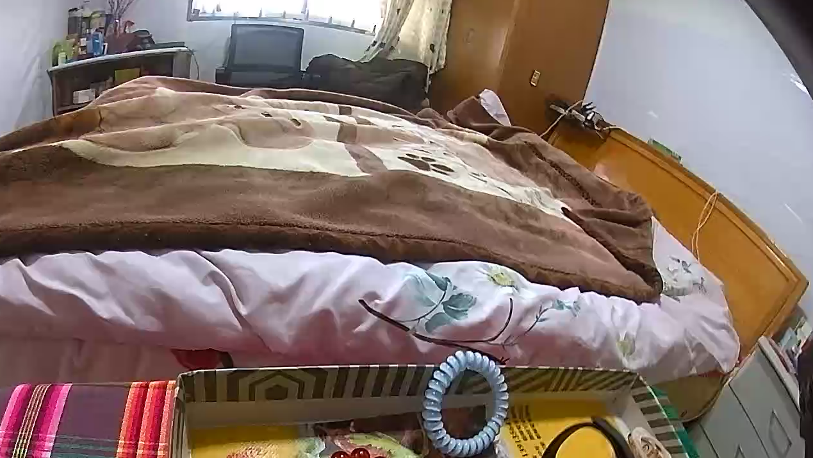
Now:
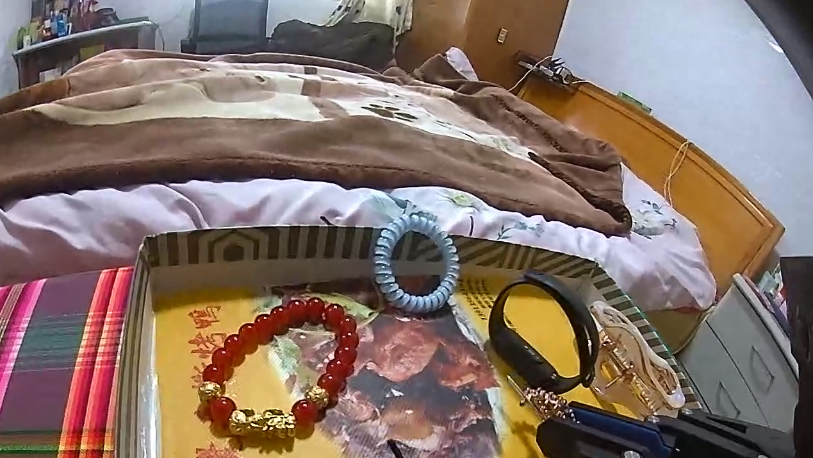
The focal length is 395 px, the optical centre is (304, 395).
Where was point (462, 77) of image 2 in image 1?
[495, 122]
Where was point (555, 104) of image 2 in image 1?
[586, 150]
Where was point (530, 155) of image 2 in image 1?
[564, 211]
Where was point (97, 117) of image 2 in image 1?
[126, 157]
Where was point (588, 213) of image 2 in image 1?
[621, 278]
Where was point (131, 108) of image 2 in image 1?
[163, 150]
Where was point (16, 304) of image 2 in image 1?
[39, 413]
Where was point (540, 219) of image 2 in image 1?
[576, 293]
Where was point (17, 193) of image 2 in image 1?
[40, 247]
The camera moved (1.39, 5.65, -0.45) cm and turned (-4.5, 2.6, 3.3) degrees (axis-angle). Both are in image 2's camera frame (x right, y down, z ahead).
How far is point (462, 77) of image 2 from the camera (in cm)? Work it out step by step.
Match in image 1: (495, 122)
Lens distortion: too large to triangulate
Depth ≈ 121.3 cm
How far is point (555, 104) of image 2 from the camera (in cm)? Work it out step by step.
Match in image 1: (586, 150)
Lens distortion: too large to triangulate
Depth ≈ 117.8 cm
